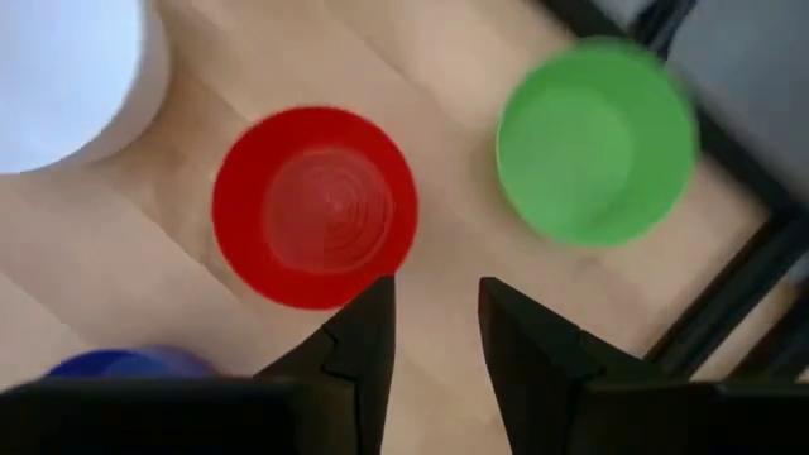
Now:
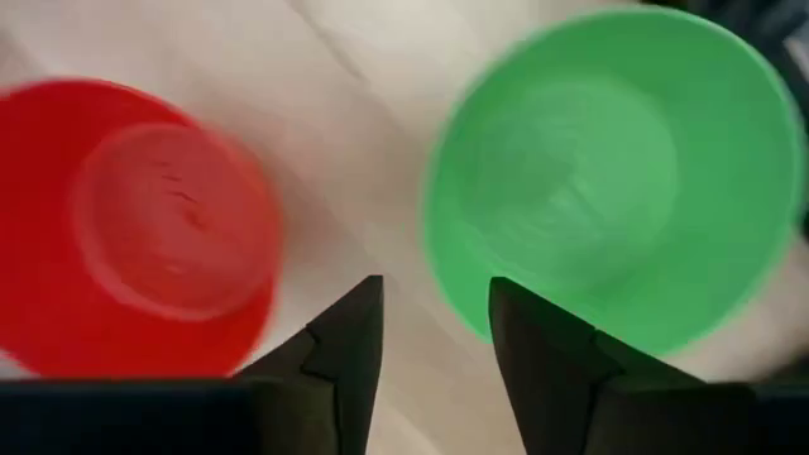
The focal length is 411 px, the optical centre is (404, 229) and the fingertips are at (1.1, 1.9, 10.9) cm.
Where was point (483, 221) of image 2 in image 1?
[523, 179]
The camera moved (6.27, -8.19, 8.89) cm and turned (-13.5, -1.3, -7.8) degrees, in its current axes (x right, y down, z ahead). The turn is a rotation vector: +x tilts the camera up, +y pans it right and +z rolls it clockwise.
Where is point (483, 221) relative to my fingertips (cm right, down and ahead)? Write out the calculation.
In image 1: (523, 179)
Lens distortion: small
Without the rotation = (523, 179) rotated by (13.5, 1.3, 7.8) degrees = (553, 94)
Disparity in y = 94 - 221 = -127 px
Pixels from centre = 94 - 229 = -135 px
Depth = (focal length * move down - pixels from centre * move ahead) / disparity = (411 * (-8.19) - (-135) * 8.89) / (-127) = (-3366.09 - (-1200.15)) / (-127) = -2165.94 / (-127) = 17.1 cm
Right of the camera = (x - centre x) * depth / focal length = (483 - 404) * 17.1 / 411 = 3.3 cm
Down from the camera = (y - centre y) * depth / focal length = (221 - 229) * 17.1 / 411 = -0.3 cm
Offset = (right, down, depth) - fingertips = (3.3, -0.3, 17.1) - (1.1, 1.9, 10.9) = (2.2, -2.2, 6.2) cm
Is that point where the fingertips would close? no
